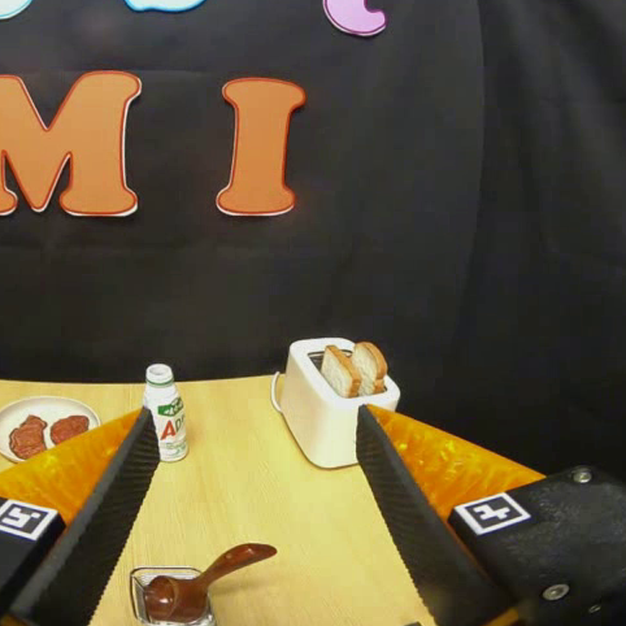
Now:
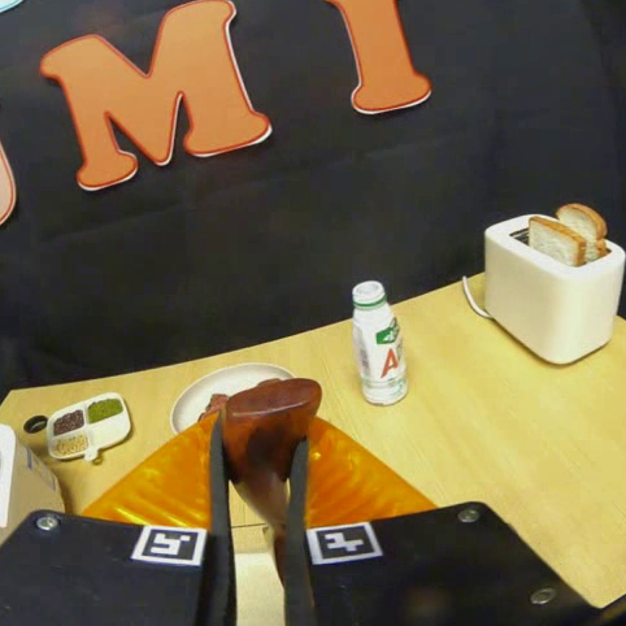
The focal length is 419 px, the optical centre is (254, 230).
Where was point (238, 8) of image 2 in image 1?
[144, 88]
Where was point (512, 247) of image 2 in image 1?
[303, 365]
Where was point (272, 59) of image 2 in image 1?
[158, 141]
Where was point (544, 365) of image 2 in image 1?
[309, 465]
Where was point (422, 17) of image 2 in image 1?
[312, 133]
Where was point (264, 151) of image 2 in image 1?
[126, 223]
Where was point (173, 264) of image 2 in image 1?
[23, 297]
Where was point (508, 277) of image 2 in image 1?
[296, 387]
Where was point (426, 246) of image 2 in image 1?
[250, 338]
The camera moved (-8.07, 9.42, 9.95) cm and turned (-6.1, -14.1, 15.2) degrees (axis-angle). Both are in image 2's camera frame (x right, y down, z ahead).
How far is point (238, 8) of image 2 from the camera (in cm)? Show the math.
In image 1: (144, 88)
Lens distortion: too large to triangulate
Depth by eye ≈ 64.8 cm
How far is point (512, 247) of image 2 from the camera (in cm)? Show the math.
In image 1: (303, 365)
Lens distortion: too large to triangulate
Depth by eye ≈ 49.5 cm
